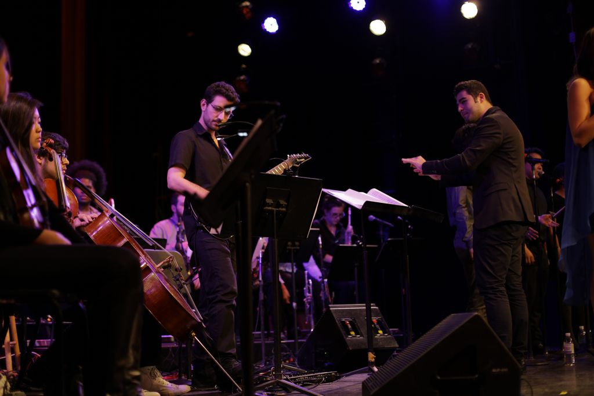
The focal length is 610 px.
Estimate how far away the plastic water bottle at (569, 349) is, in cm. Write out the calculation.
Edge pixels: (568, 332), (568, 364)
True span across the line of sight ~ 27.0 cm
Apparent span = 364 - 332 = 32 px
Distance = focal length * true span / apparent span = 610 * 27.0 / 32 = 514.7 cm
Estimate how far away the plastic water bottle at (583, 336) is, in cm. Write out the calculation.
Edge pixels: (579, 325), (584, 349)
True span across the line of sight ~ 24.5 cm
Apparent span = sqrt((584 - 579)**2 + (349 - 325)**2) = 25 px
Distance = focal length * true span / apparent span = 610 * 24.5 / 25 = 597.8 cm
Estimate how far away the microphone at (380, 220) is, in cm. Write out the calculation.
Edge pixels: (367, 217), (393, 225)
True span across the line of sight ~ 36.3 cm
Apparent span = sqrt((393 - 367)**2 + (225 - 217)**2) = 27 px
Distance = focal length * true span / apparent span = 610 * 36.3 / 27 = 820.1 cm
